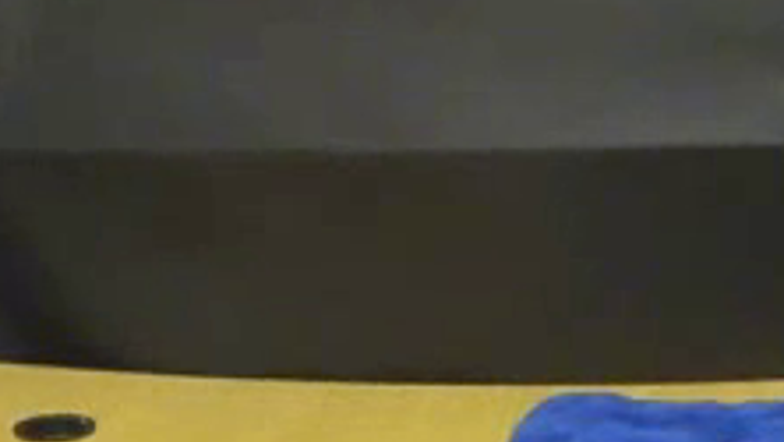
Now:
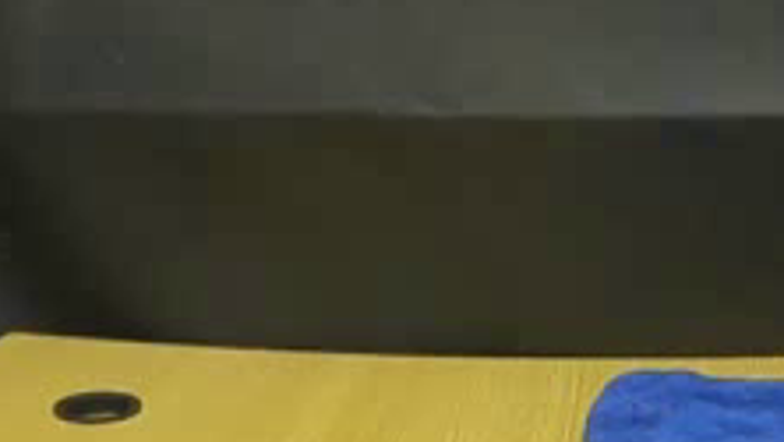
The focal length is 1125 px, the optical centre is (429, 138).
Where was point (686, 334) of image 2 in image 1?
[625, 360]
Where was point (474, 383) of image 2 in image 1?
[413, 408]
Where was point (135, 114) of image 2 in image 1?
[99, 153]
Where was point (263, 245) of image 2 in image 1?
[219, 277]
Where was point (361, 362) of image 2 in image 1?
[313, 389]
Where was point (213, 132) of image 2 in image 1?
[171, 169]
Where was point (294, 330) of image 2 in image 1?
[251, 359]
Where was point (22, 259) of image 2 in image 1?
out of view
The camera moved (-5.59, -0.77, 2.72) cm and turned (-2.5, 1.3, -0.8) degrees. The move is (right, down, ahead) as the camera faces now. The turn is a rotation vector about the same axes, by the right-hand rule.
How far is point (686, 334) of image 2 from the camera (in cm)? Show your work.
In image 1: (625, 360)
Lens distortion: too large to triangulate
Depth ~ 71.1 cm
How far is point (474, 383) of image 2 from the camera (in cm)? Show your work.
In image 1: (413, 408)
Lens distortion: too large to triangulate
Depth ~ 68.3 cm
